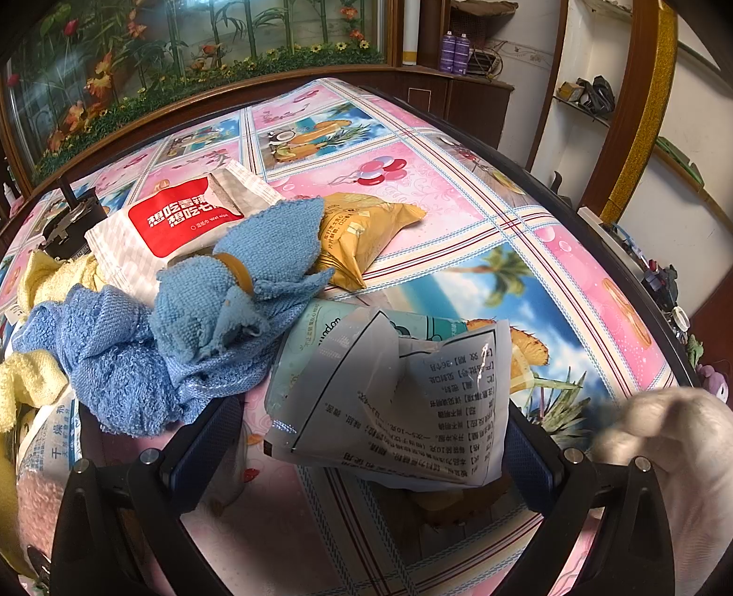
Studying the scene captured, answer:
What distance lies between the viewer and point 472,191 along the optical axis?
187 mm

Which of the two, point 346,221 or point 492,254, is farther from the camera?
point 492,254

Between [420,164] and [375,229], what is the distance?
0.110 meters

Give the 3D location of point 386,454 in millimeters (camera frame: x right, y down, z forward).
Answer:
(6, 47, 78)

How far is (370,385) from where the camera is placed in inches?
3.34

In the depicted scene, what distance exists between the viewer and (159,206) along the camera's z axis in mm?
118

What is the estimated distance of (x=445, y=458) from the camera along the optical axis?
77 millimetres

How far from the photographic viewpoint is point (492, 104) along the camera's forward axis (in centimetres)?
109.5

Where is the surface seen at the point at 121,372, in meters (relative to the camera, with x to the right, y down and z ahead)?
(-0.088, 0.026, 0.074)

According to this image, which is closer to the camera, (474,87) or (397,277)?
(397,277)

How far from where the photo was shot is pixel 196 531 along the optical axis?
0.072m

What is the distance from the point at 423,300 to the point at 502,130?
1579 millimetres

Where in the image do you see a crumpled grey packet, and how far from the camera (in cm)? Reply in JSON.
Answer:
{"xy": [398, 396], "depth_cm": 8.8}

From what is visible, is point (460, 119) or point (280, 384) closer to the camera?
point (280, 384)

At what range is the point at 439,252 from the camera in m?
0.160

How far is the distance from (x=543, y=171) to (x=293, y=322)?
128.2 centimetres

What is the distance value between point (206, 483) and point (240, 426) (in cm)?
3.6

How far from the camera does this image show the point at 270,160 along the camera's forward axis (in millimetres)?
250
